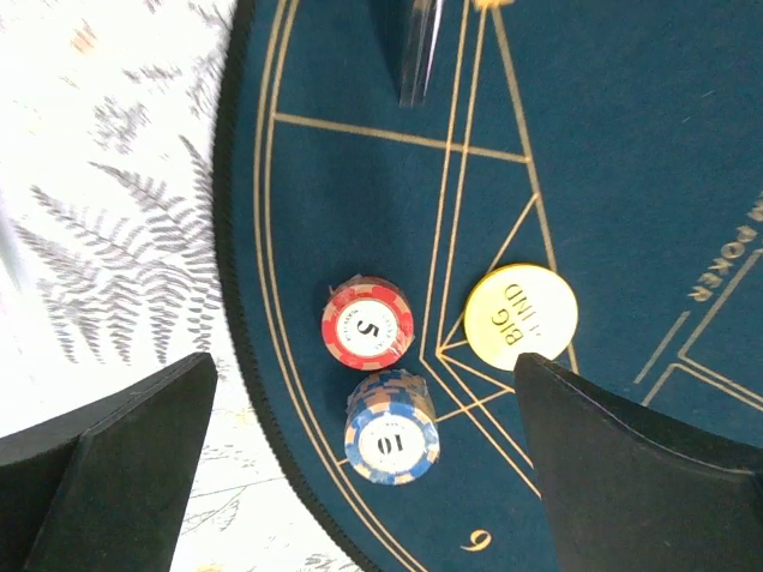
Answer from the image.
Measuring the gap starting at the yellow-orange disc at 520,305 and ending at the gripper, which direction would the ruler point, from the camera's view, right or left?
left
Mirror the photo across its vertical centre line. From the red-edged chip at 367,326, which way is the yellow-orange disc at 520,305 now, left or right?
left
